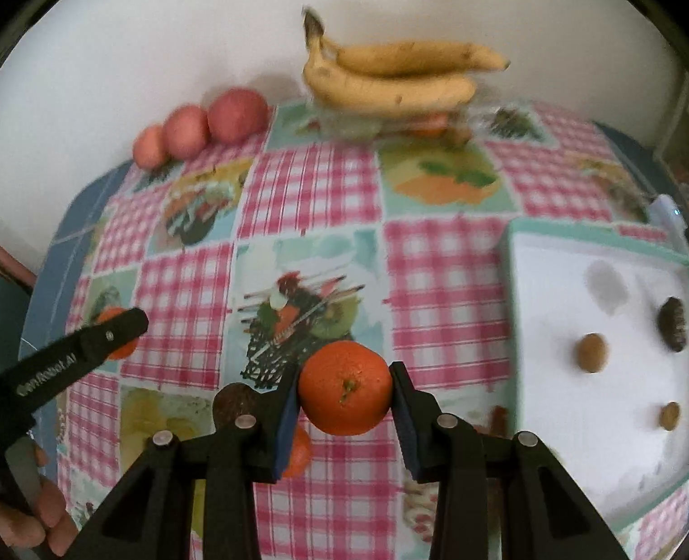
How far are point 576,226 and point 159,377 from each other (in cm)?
34.5

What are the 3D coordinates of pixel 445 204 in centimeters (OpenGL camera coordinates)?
(8.0, 6.1, -20.4)

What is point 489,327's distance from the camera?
16.3 cm

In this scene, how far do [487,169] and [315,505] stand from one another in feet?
0.981

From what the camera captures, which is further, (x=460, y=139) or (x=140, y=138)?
(x=140, y=138)

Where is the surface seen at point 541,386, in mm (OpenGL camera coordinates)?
(127, -66, -135)

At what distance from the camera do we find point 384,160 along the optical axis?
9.45 inches

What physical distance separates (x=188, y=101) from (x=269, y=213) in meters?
0.300

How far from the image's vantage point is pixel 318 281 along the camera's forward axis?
19.5 centimetres

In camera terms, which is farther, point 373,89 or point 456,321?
point 373,89

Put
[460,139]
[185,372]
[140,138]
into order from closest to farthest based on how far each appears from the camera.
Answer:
1. [185,372]
2. [460,139]
3. [140,138]

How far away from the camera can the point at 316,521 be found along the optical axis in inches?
4.84

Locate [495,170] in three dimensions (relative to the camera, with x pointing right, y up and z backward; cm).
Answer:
(14.0, 10.4, -21.7)

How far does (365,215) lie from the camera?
0.687ft

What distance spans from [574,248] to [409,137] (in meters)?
0.186

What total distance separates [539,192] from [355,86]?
18.7cm

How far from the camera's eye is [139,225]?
264mm

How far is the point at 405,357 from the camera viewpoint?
16.4cm

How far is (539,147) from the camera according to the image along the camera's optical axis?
236mm

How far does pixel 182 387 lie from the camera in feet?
0.572

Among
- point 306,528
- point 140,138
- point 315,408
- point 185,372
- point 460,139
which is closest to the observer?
point 315,408

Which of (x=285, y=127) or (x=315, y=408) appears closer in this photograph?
(x=315, y=408)

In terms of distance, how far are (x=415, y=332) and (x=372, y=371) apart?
8.1 centimetres
